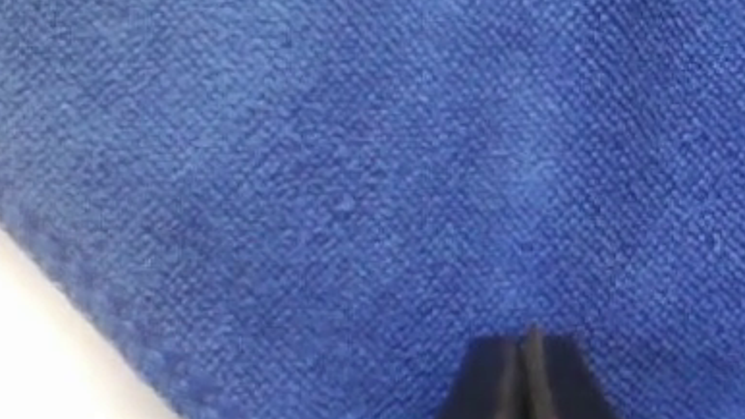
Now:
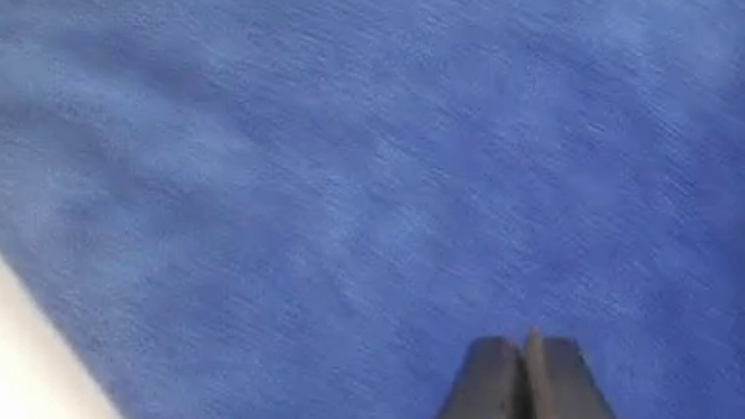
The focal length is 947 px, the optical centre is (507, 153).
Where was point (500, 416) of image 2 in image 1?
on the gripper
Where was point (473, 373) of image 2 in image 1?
on the gripper
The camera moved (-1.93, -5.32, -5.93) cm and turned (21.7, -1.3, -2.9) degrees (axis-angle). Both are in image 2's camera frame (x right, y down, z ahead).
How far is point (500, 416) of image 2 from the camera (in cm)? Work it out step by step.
Same point in image 1: it moves with the camera, so can't triangulate
Depth by eye ≈ 9.4 cm
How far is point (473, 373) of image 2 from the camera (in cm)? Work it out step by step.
Same point in image 1: it moves with the camera, so can't triangulate
Depth by eye ≈ 10.4 cm
